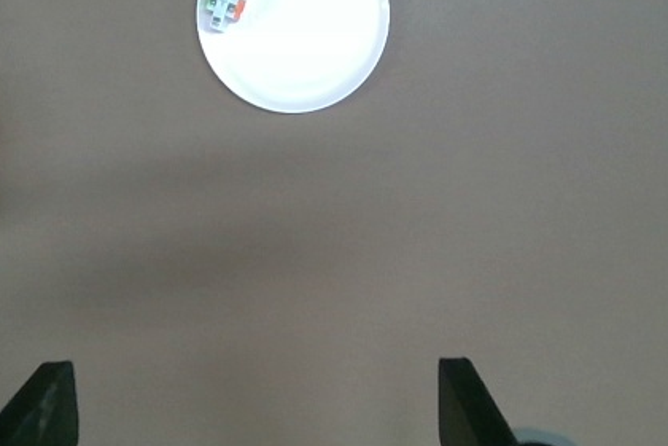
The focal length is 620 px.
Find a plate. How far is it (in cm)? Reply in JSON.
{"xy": [306, 42], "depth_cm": 60.6}
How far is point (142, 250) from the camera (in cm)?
64.8
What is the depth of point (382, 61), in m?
0.608
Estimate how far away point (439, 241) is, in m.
0.634
